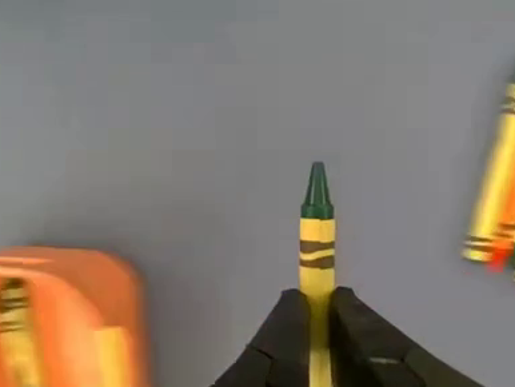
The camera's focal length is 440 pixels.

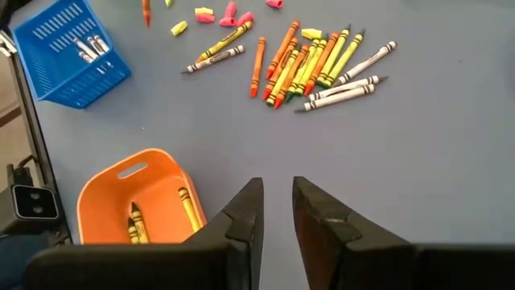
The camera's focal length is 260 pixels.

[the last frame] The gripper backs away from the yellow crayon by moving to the left.
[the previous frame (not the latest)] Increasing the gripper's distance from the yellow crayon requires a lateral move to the right.
